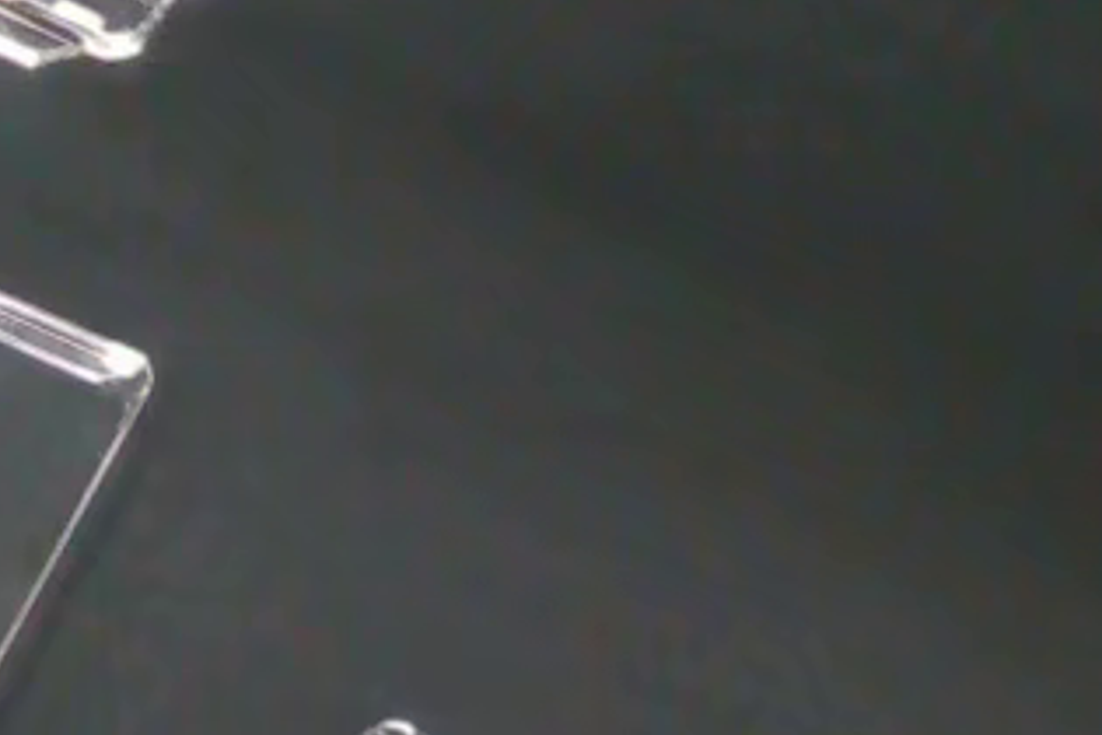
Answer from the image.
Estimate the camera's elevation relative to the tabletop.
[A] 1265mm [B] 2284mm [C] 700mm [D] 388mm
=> D
